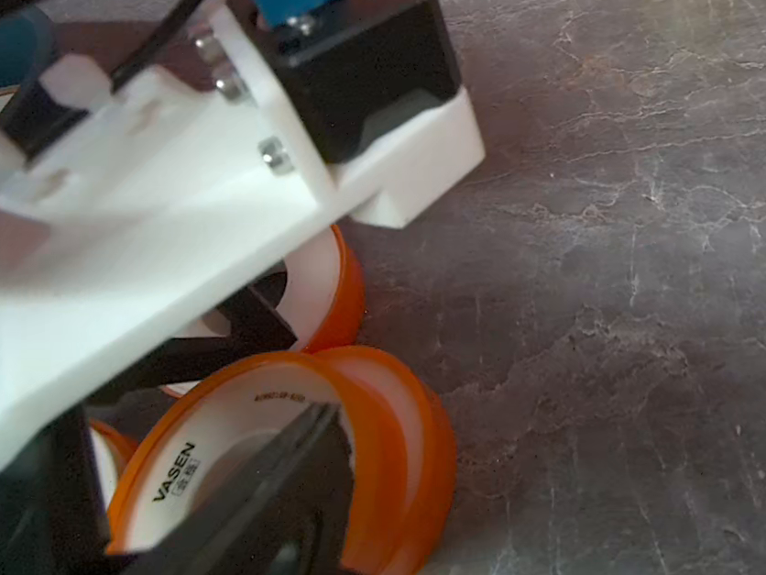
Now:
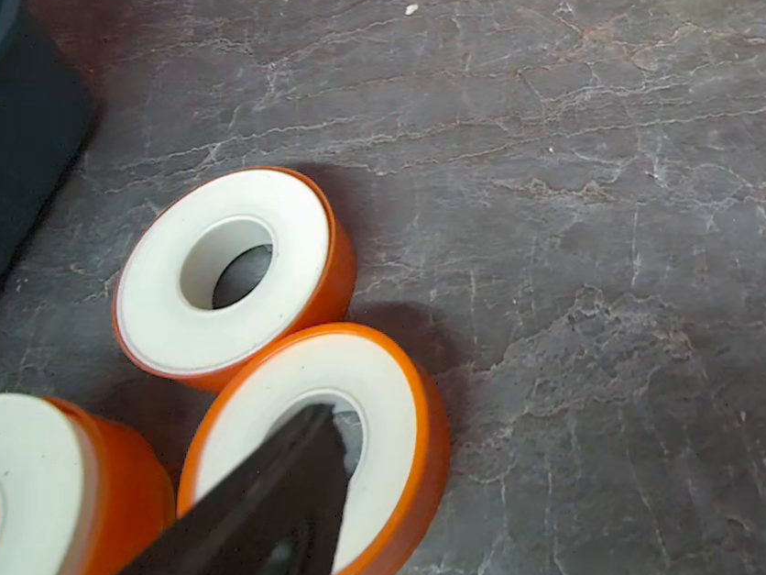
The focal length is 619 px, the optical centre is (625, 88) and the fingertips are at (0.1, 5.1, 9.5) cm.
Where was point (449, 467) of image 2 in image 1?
[456, 483]
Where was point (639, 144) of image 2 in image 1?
[636, 168]
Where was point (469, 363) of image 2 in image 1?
[474, 383]
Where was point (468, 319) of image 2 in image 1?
[473, 340]
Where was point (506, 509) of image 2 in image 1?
[510, 523]
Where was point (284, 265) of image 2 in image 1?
[298, 290]
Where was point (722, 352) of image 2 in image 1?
[718, 368]
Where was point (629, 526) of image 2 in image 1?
[628, 539]
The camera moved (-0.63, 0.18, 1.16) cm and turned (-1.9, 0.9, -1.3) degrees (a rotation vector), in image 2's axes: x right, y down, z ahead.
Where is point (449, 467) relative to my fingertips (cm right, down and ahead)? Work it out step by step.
Same point in image 1: (456, 483)
Lens distortion: small
Corrected for the turn = (456, 483) rotated by (1.9, -0.9, 1.3) degrees = (440, 452)
Disparity in y = 452 - 467 = -15 px
Pixels from centre = 452 - 88 = 364 px
Depth = (focal length * move down - pixels from centre * move ahead) / disparity = (619 * 0.18 - 364 * 1.16) / (-15) = (111.42 - 422.24) / (-15) = -310.82 / (-15) = 20.7 cm
Right of the camera ~ -5.9 cm
Down from the camera ~ 11.8 cm
Offset = (right, down, depth) - fingertips = (-5.9, 11.8, 20.7) - (0.1, 5.1, 9.5) = (-6.0, 6.7, 11.2) cm
Is that point where the fingertips would close? no
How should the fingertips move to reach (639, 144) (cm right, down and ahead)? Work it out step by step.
Same point in image 1: (636, 168)
Lens distortion: small
Corrected for the turn = (636, 168) rotated by (1.9, -0.9, 1.3) degrees = (625, 147)
Disparity in x = 625 - 639 = -14 px
Pixels from centre = 625 - 625 = 0 px
Depth = (focal length * move right - pixels from centre * move ahead) / disparity = (619 * (-0.63) - 0 * 1.16) / (-14) = (-389.97 - 0) / (-14) = -389.97 / (-14) = 27.9 cm
Right of the camera = (x - centre x) * depth / focal length = (639 - 625) * 27.9 / 619 = 0.6 cm
Down from the camera = (y - centre y) * depth / focal length = (144 - 88) * 27.9 / 619 = 2.5 cm
Offset = (right, down, depth) - fingertips = (0.6, 2.5, 27.9) - (0.1, 5.1, 9.5) = (0.5, -2.6, 18.4) cm
Is that point where the fingertips would close? no
